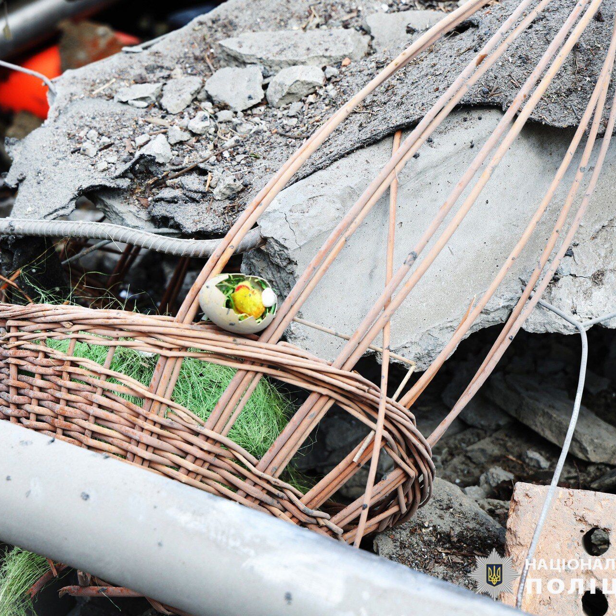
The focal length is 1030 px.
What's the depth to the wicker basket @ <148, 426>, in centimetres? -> ~73 cm
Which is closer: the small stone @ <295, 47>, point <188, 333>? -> Point <188, 333>
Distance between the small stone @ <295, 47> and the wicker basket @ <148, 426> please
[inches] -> ~18 in
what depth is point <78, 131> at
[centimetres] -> ~98 cm
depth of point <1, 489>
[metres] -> ~0.68 m
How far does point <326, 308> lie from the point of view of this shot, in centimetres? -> ~83 cm
